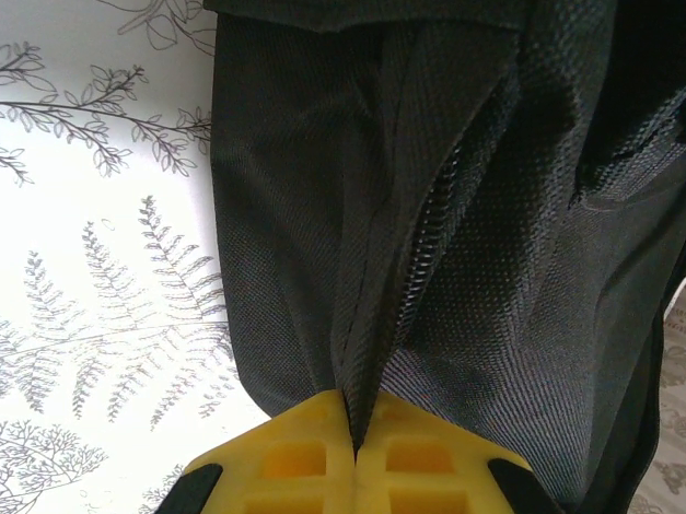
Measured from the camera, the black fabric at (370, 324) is 75 millimetres away.
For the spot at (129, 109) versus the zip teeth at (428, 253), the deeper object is the spot at (129, 109).
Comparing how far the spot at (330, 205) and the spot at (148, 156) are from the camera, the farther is the spot at (148, 156).
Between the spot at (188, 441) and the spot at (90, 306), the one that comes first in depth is the spot at (90, 306).
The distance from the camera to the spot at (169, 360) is 173 millimetres.
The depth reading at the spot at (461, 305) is 83 millimetres.
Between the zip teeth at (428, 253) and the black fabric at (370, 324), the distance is 16 millimetres.
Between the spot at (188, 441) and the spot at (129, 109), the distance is 144 millimetres.
